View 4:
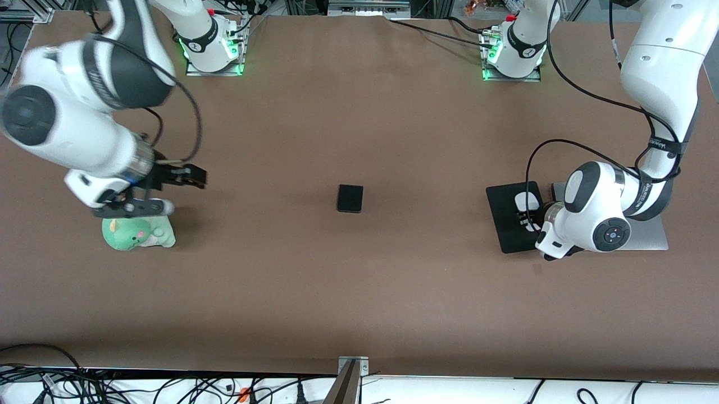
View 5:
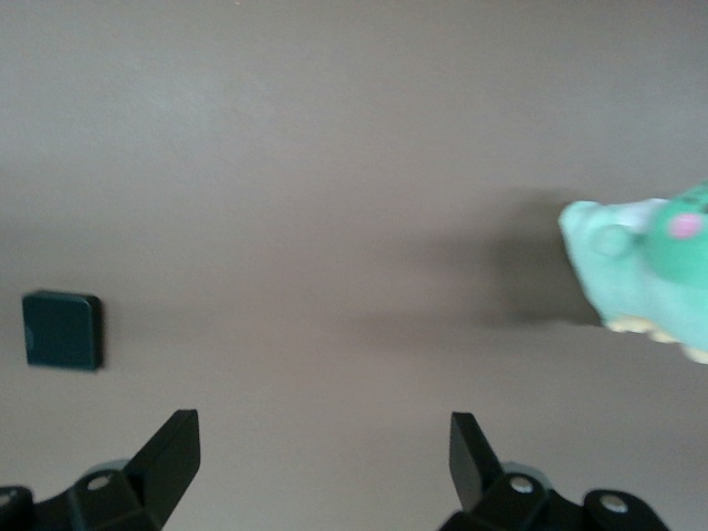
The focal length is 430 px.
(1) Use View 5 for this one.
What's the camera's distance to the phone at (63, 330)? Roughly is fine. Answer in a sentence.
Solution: That's 44 cm.
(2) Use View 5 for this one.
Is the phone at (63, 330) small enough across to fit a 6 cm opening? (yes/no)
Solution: No.
